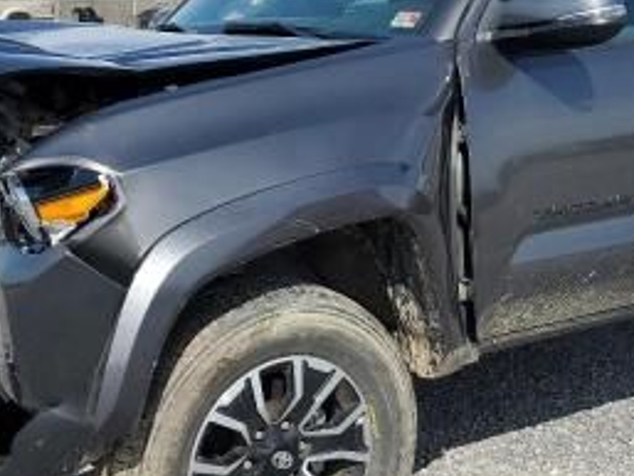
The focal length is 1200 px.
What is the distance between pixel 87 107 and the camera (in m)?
2.96

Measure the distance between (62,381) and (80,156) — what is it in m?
0.51

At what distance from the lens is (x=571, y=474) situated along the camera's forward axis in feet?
12.8

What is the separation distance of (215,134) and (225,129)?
30 millimetres

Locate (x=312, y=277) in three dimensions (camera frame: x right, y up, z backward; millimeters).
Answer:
(-11, -110, -3366)

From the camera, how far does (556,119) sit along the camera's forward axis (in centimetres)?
341

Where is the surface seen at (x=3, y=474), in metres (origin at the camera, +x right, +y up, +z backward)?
(-0.71, -0.54, -2.79)

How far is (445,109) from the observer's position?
323cm

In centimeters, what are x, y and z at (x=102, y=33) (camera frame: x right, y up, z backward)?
(-64, 62, -367)

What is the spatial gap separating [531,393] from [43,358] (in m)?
2.42

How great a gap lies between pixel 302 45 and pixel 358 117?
0.28 m

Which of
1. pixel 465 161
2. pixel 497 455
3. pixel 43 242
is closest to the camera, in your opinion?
pixel 43 242

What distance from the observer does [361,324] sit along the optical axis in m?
3.11

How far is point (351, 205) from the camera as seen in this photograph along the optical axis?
3.02m

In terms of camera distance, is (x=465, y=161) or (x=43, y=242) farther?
(x=465, y=161)

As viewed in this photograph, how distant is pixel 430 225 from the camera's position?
321 cm

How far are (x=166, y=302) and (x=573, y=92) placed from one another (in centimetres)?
141

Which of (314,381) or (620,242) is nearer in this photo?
(314,381)

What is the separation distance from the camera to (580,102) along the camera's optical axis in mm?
3463

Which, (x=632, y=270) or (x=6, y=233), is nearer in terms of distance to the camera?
(x=6, y=233)

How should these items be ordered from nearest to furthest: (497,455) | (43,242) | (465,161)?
1. (43,242)
2. (465,161)
3. (497,455)

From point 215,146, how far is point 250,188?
0.13 m

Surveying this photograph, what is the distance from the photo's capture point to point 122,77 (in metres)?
2.83
